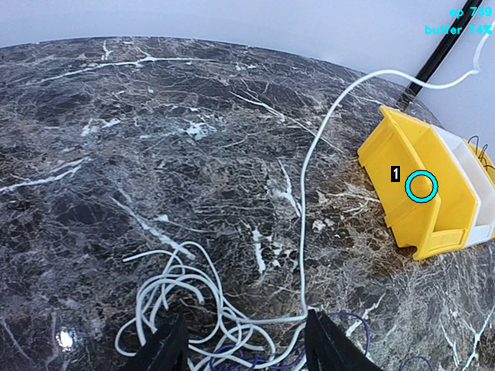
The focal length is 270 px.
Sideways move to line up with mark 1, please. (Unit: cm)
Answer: 17.7 right
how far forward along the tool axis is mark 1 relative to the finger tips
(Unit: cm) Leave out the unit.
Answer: 14.3
